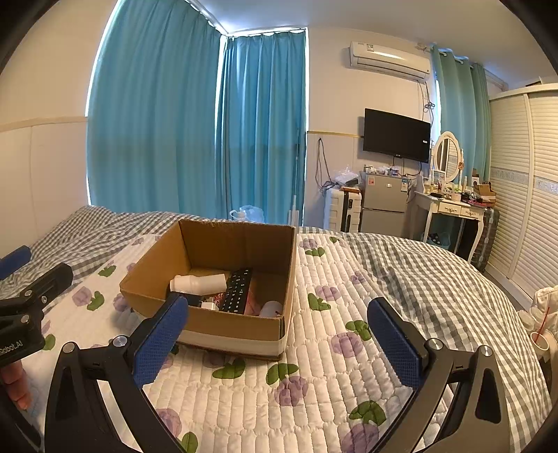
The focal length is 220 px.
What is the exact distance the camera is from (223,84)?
5.984 ft

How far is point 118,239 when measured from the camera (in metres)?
0.45

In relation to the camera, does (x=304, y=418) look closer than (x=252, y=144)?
Yes

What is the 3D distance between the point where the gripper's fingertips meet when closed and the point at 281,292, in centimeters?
23.0

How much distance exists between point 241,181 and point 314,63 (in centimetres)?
148.7

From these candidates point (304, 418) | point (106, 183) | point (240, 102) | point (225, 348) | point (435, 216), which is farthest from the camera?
point (240, 102)

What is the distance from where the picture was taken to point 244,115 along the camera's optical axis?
1976 millimetres

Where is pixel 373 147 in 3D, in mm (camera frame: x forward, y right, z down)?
(1747, 880, -806)

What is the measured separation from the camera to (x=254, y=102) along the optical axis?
1.92 m

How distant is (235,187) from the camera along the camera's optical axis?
223.4 cm

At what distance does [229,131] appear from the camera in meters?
2.04

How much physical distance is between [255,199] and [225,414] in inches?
85.11

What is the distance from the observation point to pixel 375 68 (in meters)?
1.48

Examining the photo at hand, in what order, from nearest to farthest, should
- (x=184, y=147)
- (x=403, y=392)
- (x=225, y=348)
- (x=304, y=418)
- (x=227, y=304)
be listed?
(x=403, y=392)
(x=304, y=418)
(x=225, y=348)
(x=227, y=304)
(x=184, y=147)

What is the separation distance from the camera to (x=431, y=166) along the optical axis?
1.60 m

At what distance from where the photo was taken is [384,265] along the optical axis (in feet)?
1.35

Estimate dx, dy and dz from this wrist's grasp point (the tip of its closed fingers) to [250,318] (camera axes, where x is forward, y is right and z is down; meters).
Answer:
(0.070, -0.029, 0.047)

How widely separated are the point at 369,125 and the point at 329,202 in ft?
2.80

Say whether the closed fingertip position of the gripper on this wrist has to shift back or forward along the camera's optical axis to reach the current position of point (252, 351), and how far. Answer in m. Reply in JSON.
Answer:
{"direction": "forward", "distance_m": 0.106}

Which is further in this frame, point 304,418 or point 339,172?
point 339,172

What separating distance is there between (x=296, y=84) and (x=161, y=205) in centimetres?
170.4

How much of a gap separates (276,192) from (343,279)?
189.0cm

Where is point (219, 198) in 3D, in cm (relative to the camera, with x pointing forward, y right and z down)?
(222.6, -63.7, -37.7)

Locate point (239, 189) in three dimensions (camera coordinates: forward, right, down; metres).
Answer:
(2.241, -0.420, -0.476)

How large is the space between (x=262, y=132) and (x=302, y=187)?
70.1cm

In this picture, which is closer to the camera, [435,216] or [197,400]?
[197,400]

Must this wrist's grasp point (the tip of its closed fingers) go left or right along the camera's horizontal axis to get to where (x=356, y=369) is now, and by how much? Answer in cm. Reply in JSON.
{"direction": "right", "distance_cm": 8.9}
